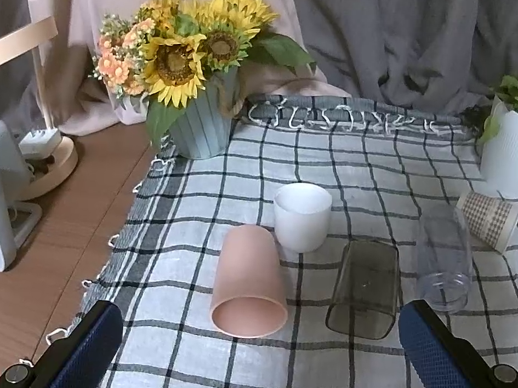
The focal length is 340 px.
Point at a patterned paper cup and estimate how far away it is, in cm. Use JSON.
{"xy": [489, 215], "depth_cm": 38.1}
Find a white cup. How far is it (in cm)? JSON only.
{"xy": [301, 215], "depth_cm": 36.8}
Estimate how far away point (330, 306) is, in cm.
35.8
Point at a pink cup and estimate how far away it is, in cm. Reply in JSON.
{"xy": [246, 282], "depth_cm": 30.5}
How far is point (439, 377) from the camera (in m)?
0.076
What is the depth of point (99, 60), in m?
0.378
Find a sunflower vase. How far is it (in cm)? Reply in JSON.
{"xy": [204, 120], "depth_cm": 51.6}
